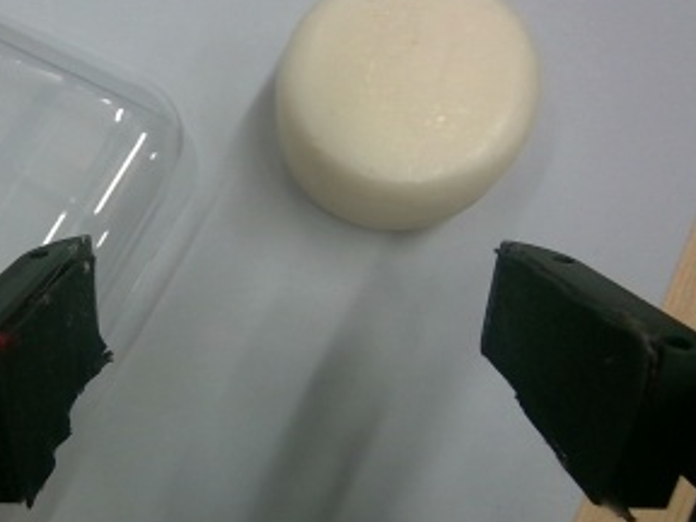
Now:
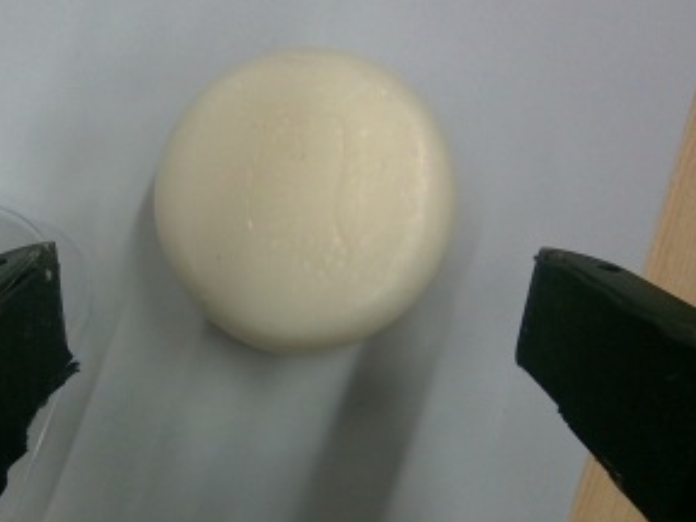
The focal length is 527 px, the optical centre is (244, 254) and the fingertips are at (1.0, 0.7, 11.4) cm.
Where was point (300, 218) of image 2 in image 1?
[407, 87]
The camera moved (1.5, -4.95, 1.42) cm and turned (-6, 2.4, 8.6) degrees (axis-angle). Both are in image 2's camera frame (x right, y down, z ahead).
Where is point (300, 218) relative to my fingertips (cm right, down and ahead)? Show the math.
Match in image 1: (407, 87)
Lens distortion: small
With the camera's turn undone = (407, 87) rotated by (6, -2.4, -8.6) degrees = (358, 4)
Shift in y = 4 - 218 = -214 px
Pixels from centre = 4 - 254 = -250 px
Depth = (focal length * move down - pixels from centre * move ahead) / shift = (527 * (-4.95) - (-250) * 1.42) / (-214) = (-2608.65 - (-355)) / (-214) = -2253.65 / (-214) = 10.5 cm
Right of the camera = (x - centre x) * depth / focal length = (300 - 244) * 10.5 / 527 = 1.1 cm
Down from the camera = (y - centre y) * depth / focal length = (218 - 254) * 10.5 / 527 = -0.7 cm
From the fingertips = (right, down, depth) - fingertips = (1.1, -0.7, 10.5) - (1.0, 0.7, 11.4) = (0.1, -1.4, -0.9) cm
Between the fingers? maybe
